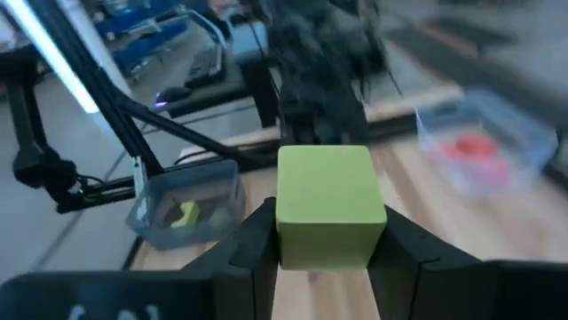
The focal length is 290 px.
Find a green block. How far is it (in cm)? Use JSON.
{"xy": [330, 207], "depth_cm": 8.1}
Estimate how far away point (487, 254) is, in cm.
38.8
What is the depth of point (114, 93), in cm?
55.0
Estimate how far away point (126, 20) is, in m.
4.475
